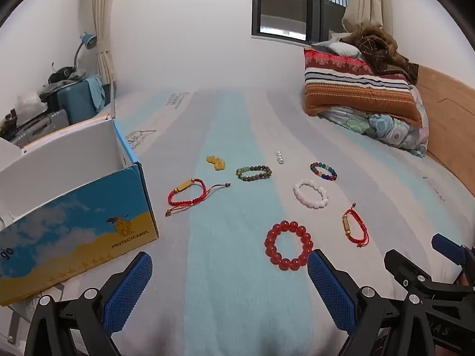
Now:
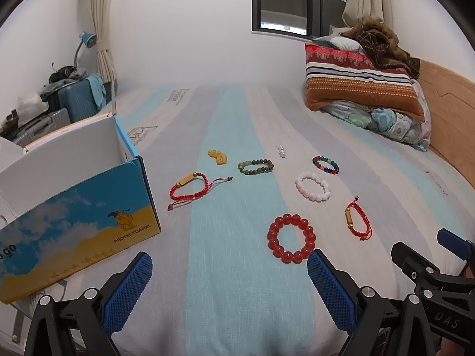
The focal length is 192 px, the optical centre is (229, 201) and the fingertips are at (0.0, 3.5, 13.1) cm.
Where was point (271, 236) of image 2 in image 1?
[269, 243]
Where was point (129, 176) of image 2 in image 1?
[127, 182]
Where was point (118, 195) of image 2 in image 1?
[116, 201]
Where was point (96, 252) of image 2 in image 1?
[93, 258]
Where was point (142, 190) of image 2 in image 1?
[141, 196]
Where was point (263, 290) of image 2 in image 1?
[262, 297]
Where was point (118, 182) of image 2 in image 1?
[117, 188]
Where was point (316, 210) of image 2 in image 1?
[314, 217]
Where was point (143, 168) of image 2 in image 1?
[142, 174]
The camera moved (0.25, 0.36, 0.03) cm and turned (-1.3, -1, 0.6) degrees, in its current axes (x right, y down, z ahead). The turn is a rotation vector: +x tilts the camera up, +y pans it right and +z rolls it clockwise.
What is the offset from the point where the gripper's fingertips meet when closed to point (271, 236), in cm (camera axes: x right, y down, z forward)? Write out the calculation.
In image 1: (269, 243)
Lens distortion: small
Without the rotation = (269, 243) rotated by (1.3, 1, -0.6) degrees = (273, 238)
Shift in x = 273 - 271 = 2 px, too small to triangulate
Depth ≈ 24.4 cm
Right of the camera ≈ 5.6 cm
Down from the camera ≈ 4.7 cm
From the fingertips = (right, down, depth) - fingertips = (5.6, 4.7, 24.4) - (0.0, 3.5, 13.1) = (5.6, 1.2, 11.3) cm
Between the fingers? no
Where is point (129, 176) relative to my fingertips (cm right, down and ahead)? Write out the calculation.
In image 1: (127, 182)
Lens distortion: too large to triangulate
Depth ≈ 17.6 cm
Right of the camera ≈ -10.2 cm
Down from the camera ≈ -2.5 cm
From the fingertips = (right, down, depth) - fingertips = (-10.2, -2.5, 17.6) - (0.0, 3.5, 13.1) = (-10.2, -6.0, 4.5) cm
Between the fingers? no
